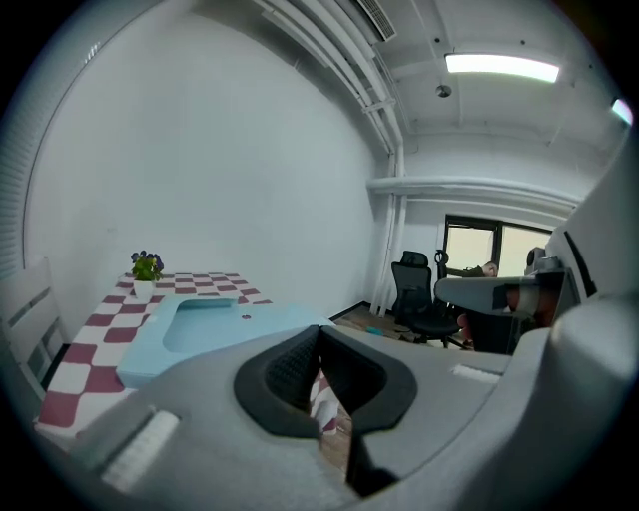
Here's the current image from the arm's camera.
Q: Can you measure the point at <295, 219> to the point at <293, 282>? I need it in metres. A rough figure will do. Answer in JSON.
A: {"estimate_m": 0.53}
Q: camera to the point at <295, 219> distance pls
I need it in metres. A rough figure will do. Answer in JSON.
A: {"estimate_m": 1.16}
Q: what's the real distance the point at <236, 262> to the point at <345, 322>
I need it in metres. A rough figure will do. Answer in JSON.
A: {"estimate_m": 1.58}
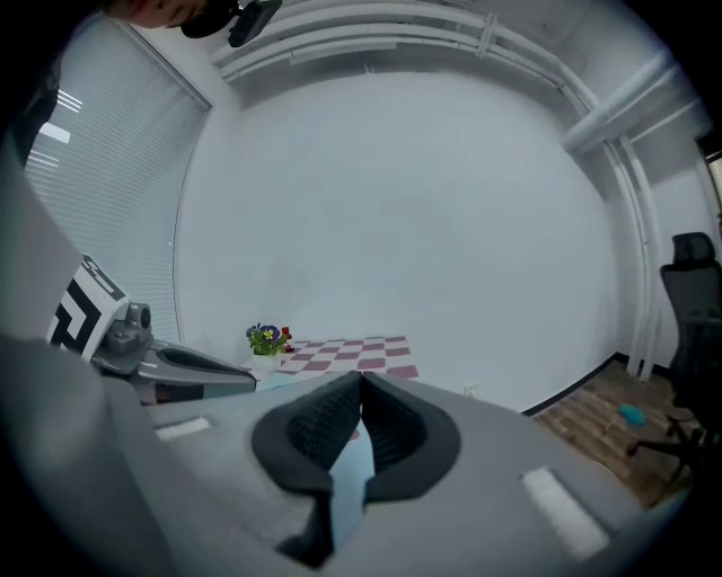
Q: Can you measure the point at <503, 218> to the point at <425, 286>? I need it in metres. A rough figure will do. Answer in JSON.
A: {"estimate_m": 0.56}
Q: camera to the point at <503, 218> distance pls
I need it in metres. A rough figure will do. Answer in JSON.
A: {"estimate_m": 0.68}
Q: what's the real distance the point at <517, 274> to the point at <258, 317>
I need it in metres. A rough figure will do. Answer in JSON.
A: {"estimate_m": 1.35}
